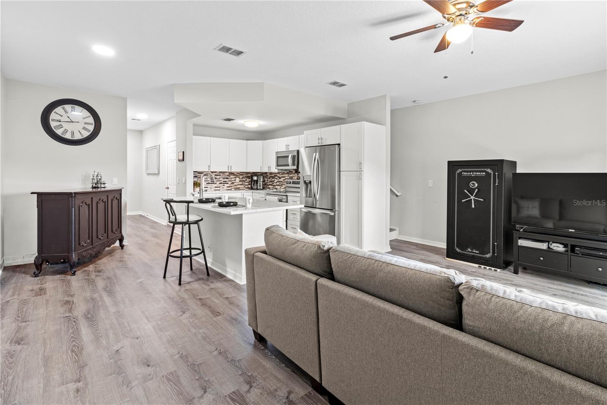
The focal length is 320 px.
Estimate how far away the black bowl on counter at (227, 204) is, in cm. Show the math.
Opposite edges: (217, 204), (238, 203)
Physical size ≈ 24.4 cm
Size in the image = sqrt((238 - 217)^2 + (204 - 203)^2) = 21 px
Distance = focal length * physical size / size in the image = 320 * 24.4 / 21 = 371.8 cm
